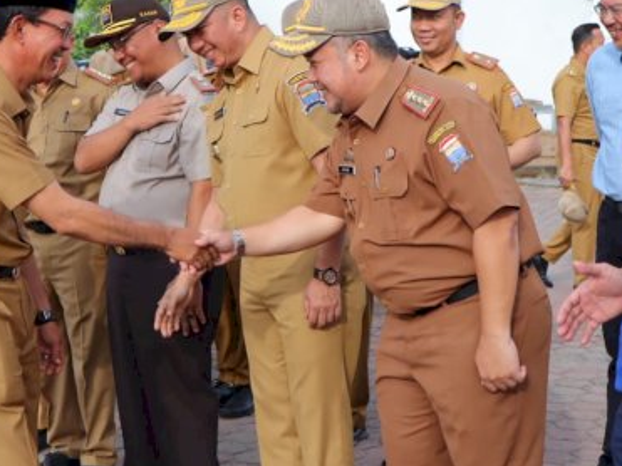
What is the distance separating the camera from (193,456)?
13.9 feet

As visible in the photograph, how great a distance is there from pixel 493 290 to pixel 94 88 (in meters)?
2.72

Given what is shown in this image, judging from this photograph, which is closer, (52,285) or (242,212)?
(242,212)

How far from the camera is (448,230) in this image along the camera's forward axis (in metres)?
2.97

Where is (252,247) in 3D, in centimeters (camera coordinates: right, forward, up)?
(-18, 350, -4)

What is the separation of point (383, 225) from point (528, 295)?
0.43 m

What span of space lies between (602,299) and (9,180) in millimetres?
1572

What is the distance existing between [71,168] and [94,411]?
42.7 inches

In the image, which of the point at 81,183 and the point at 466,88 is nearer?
the point at 466,88

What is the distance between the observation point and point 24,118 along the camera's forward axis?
10.9ft

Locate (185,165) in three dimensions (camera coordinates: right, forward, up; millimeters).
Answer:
(-482, 4285, 261)

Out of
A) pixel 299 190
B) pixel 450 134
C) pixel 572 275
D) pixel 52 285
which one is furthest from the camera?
pixel 572 275

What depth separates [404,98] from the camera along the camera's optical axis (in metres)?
3.01

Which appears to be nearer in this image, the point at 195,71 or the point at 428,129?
the point at 428,129

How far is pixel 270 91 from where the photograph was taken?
3757 millimetres

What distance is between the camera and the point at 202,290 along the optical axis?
4171mm

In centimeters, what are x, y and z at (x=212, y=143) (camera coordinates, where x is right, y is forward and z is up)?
(-36, 404, 32)

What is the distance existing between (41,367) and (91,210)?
2.73 ft

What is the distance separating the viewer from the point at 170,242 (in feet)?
11.2

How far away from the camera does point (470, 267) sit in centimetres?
297

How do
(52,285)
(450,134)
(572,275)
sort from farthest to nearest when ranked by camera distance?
1. (572,275)
2. (52,285)
3. (450,134)

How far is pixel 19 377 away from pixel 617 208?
8.12ft

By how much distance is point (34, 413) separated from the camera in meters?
3.37
